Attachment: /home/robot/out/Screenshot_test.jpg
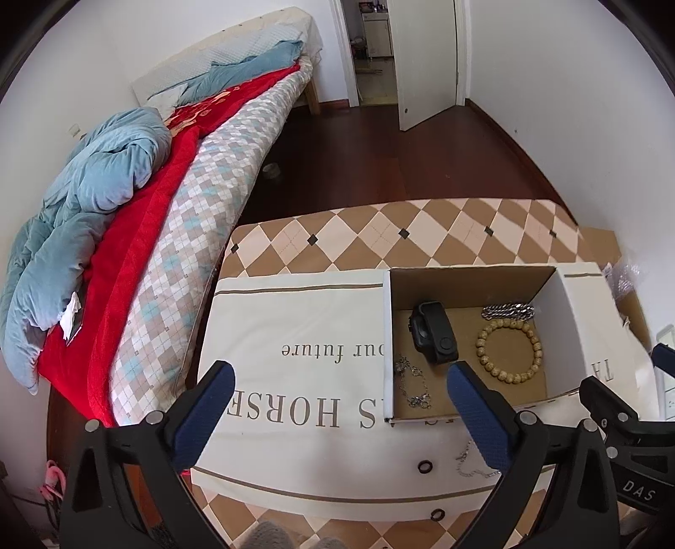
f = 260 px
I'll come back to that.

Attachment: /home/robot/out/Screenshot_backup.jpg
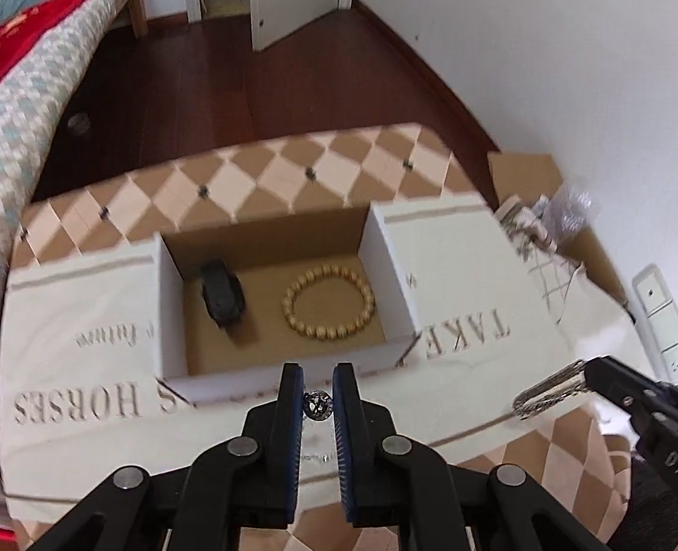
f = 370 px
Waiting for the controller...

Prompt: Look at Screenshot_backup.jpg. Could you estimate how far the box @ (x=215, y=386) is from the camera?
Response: 9.5 inches.

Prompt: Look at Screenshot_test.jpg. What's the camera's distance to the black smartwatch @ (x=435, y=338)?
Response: 7.6 inches.

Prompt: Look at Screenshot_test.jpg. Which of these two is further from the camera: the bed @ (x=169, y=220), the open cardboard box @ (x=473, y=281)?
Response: The bed.

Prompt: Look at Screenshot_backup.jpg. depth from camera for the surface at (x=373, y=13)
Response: 63.9 inches.

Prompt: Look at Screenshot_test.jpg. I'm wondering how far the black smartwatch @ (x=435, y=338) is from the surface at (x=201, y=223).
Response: 16.7 inches.

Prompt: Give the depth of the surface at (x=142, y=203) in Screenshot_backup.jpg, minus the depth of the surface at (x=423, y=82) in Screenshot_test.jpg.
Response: -32.1 inches.

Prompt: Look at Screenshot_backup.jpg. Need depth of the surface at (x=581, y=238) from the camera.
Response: 30.9 inches.

